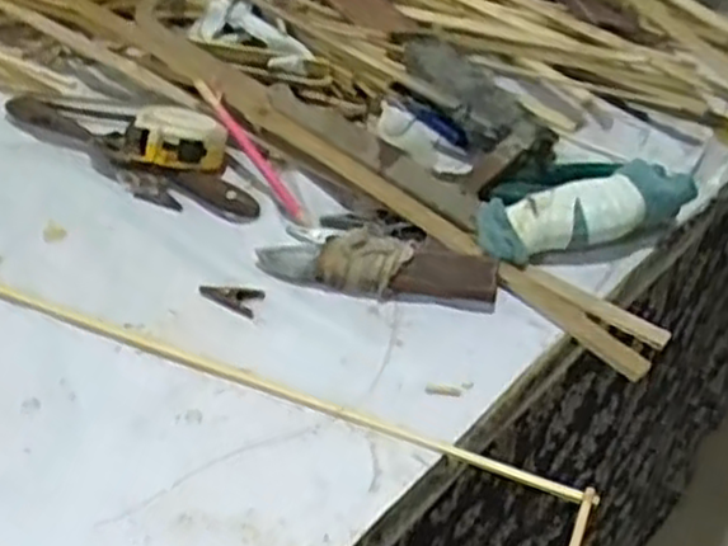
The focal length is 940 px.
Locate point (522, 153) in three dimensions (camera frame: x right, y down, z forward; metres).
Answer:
(0.113, -0.085, 0.670)

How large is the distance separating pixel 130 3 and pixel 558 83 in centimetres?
38.4

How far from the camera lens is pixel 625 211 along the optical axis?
612mm

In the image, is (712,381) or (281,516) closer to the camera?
(281,516)

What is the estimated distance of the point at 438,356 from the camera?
0.541 m

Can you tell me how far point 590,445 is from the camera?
0.745 m

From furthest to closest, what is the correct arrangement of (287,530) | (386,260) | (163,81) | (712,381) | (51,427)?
(712,381)
(163,81)
(386,260)
(51,427)
(287,530)

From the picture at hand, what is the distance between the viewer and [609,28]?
0.850 m

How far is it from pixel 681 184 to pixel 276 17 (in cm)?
35.8

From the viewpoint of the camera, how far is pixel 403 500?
47.6 centimetres

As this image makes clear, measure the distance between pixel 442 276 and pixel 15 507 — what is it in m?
0.275

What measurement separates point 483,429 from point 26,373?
0.254 m

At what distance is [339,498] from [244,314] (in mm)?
148

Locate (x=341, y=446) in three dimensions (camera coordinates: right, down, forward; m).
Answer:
(-0.012, 0.089, 0.483)

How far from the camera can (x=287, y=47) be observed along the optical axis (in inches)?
30.00

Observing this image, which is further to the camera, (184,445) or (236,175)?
(236,175)

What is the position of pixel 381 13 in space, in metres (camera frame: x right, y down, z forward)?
(0.016, -0.231, 0.837)

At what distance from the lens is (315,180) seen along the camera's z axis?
2.203 feet

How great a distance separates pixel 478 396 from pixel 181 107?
1.137 feet

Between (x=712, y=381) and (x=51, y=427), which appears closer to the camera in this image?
(x=51, y=427)

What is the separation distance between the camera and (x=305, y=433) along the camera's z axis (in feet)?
1.616

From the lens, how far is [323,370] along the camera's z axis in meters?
0.531

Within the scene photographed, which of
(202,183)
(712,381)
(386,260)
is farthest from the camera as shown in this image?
(712,381)
